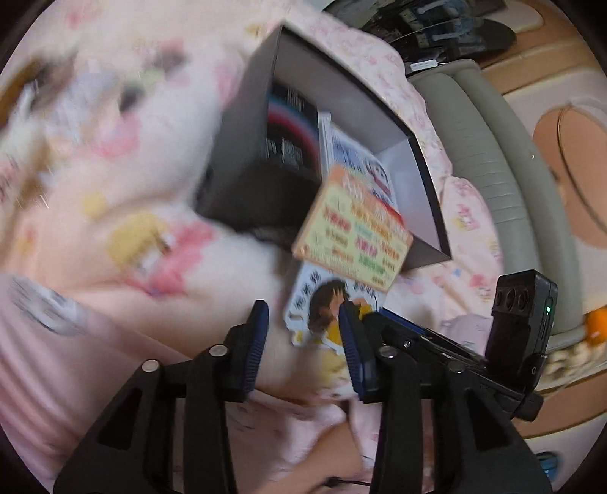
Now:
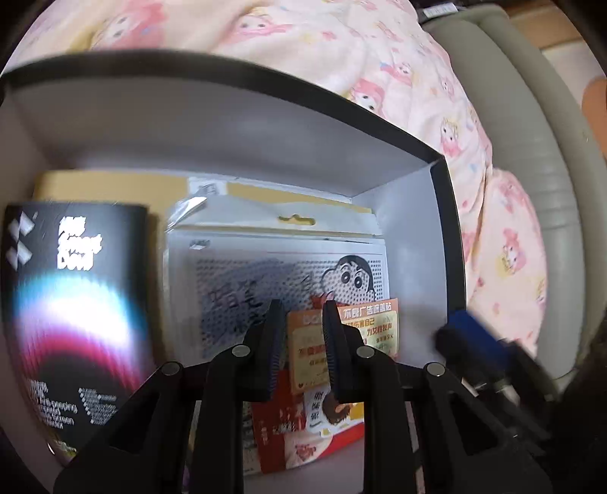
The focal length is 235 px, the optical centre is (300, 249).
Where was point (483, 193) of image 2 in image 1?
[442, 183]
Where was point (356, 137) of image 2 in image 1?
[379, 116]
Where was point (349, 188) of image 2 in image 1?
[368, 147]
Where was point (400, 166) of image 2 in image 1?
[394, 136]
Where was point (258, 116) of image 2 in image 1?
[350, 97]
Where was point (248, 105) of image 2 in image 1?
[349, 91]
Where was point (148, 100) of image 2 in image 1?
[319, 74]
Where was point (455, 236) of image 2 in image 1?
[422, 162]
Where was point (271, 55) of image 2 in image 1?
hidden
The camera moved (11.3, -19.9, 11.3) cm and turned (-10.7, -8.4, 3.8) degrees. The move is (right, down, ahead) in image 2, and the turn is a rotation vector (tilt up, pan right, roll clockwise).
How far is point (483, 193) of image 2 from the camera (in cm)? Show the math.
Same point in image 1: (442, 183)
Lens distortion: too large to triangulate
Depth by eye: about 32.5 cm
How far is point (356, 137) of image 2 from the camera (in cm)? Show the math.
Same point in image 1: (379, 116)
Lens distortion: too large to triangulate
Depth by eye: about 13.2 cm
